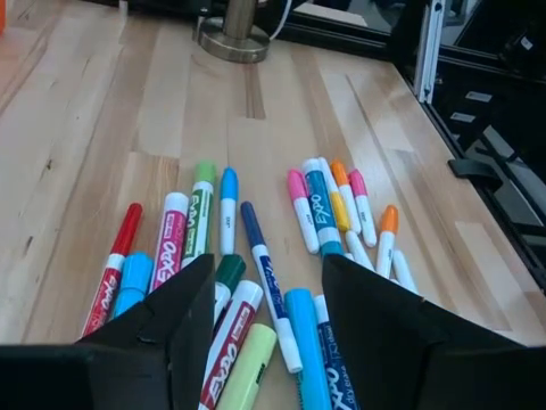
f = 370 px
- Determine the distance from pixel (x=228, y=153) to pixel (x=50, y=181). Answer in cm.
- 15.4 cm.
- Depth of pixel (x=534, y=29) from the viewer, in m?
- 0.641 m.
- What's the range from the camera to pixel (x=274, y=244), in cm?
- 28.9 cm.
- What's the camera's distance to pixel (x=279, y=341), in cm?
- 22.4 cm.
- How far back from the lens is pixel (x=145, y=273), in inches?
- 8.8 in.
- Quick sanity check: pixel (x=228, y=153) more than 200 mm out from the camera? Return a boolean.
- True
